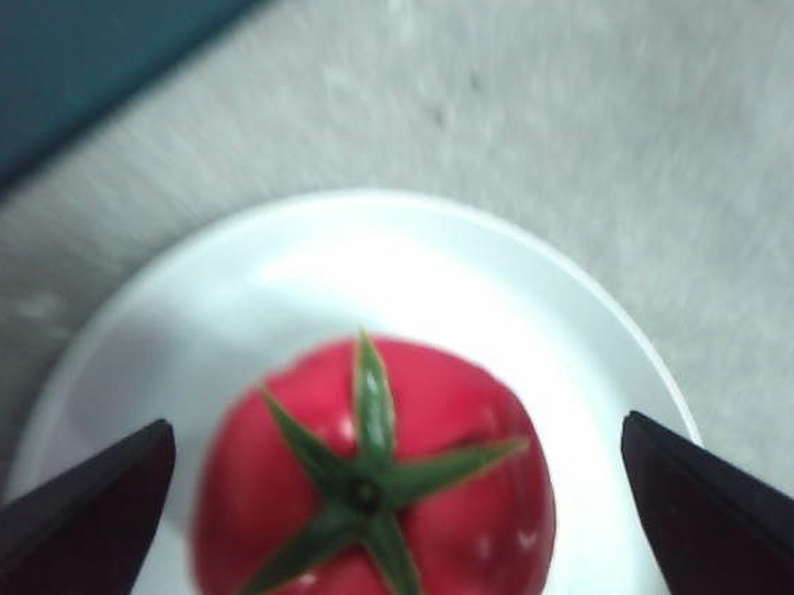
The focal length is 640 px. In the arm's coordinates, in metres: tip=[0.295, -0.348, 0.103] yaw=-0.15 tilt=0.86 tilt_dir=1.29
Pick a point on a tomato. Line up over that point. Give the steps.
Tomato: at (376, 486)
Going straight down, the gripper lands at: (402, 438)
Offset right in the picture ~ -0.005 m
Offset up in the picture ~ -0.010 m
Picture right, in the arm's axes = (cos(yaw), sin(yaw)) = (cos(-0.15), sin(-0.15)) = (0.989, -0.149)
Picture up, in the arm's axes = (-sin(yaw), cos(yaw)) = (0.149, 0.989)
Move = offset right * picture right + offset up * picture up = -0.005 * (0.989, -0.149) + (-0.010) * (0.149, 0.989) = (-0.006, -0.009) m
Target = tip + move = (0.295, -0.348) + (-0.006, -0.009) = (0.289, -0.357) m
Length of the move = sqrt((-0.006)**2 + (-0.009)**2) = 0.011 m
Lined up before the move (within 0.02 m)? 0.011 < 0.02, so yes
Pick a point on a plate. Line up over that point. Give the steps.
Plate: at (284, 277)
Going straight down, the gripper lands at: (402, 438)
Offset right in the picture ~ -0.029 m
Offset up in the picture ~ 0.063 m
Picture right, in the arm's axes = (cos(yaw), sin(yaw)) = (cos(-0.15), sin(-0.15)) = (0.989, -0.149)
Picture up, in the arm's axes = (-sin(yaw), cos(yaw)) = (0.149, 0.989)
Move = offset right * picture right + offset up * picture up = -0.029 * (0.989, -0.149) + 0.063 * (0.149, 0.989) = (-0.019, 0.067) m
Target = tip + move = (0.295, -0.348) + (-0.019, 0.067) = (0.276, -0.281) m
Length of the move = sqrt((-0.019)**2 + 0.067**2) = 0.070 m
Lined up before the move (within 0.02 m)? 0.070 >= 0.02, so no
